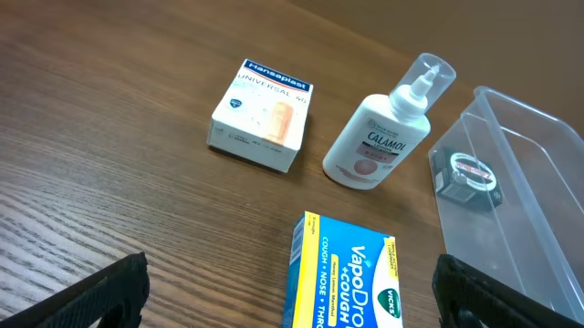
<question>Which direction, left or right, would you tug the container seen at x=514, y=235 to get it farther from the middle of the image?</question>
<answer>Right.</answer>
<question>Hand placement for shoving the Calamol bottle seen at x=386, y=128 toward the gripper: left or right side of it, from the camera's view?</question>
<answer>Right.</answer>
